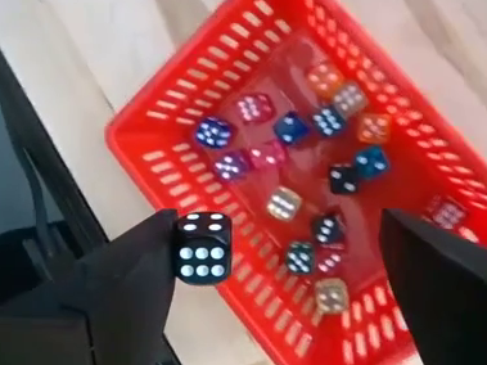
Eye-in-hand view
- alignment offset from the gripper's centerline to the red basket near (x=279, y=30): right 0.6 centimeters, up 3.9 centimeters
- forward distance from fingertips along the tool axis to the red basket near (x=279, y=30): 11.7 centimeters
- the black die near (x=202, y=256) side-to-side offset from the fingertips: left 2.1 centimeters
